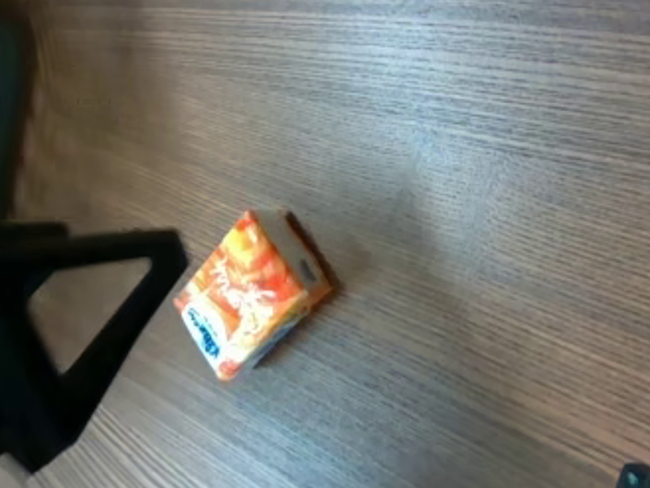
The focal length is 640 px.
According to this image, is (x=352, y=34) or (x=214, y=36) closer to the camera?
(x=352, y=34)

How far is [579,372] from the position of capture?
0.24 meters

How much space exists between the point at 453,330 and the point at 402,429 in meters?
0.05

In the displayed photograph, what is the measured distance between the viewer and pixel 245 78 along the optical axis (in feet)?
1.11

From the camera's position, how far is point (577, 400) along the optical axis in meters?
0.24

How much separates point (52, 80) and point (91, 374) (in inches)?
12.50

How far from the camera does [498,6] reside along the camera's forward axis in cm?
25.8

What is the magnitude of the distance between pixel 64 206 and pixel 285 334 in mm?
209

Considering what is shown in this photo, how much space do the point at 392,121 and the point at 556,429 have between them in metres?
0.14

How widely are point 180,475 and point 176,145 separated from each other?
0.19 m

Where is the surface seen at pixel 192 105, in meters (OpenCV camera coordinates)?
(-0.075, -0.078, 0.361)

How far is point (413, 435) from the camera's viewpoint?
0.28m

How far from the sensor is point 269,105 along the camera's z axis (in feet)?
1.08

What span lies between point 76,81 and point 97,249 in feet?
0.90

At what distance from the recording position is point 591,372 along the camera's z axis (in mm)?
237

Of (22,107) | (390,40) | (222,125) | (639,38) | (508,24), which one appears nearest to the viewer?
(639,38)

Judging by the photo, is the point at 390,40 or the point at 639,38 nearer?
the point at 639,38

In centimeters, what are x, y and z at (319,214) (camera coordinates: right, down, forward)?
(-0.3, -1.4, 30.9)

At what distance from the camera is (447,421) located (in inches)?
10.63

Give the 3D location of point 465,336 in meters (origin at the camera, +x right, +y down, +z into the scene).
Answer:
(0.058, 0.038, 0.266)

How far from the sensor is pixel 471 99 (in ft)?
0.87

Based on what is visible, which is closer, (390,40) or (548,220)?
(548,220)

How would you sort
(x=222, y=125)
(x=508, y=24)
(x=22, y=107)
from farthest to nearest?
(x=22, y=107) → (x=222, y=125) → (x=508, y=24)
